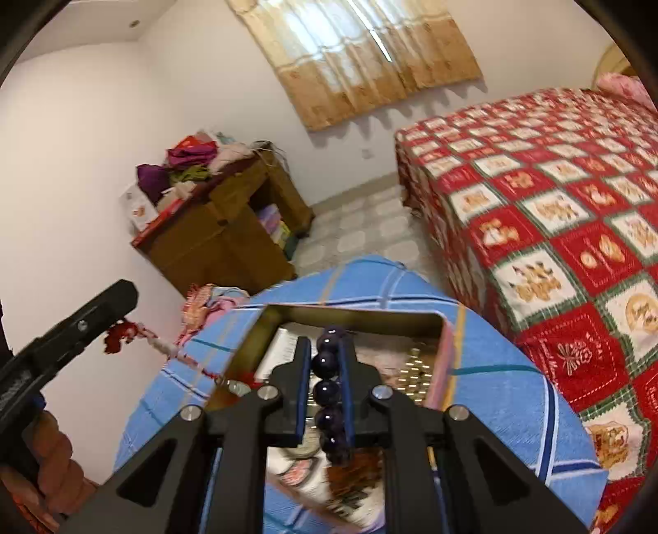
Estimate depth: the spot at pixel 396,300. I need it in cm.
About 24.3 centimetres
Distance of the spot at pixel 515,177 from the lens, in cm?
About 29.5 centimetres
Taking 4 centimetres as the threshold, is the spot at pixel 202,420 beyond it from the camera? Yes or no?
Yes
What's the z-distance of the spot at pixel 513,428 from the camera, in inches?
About 4.0 inches
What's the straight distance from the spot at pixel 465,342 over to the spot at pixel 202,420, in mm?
About 186 millimetres
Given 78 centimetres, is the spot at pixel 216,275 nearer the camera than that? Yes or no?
No
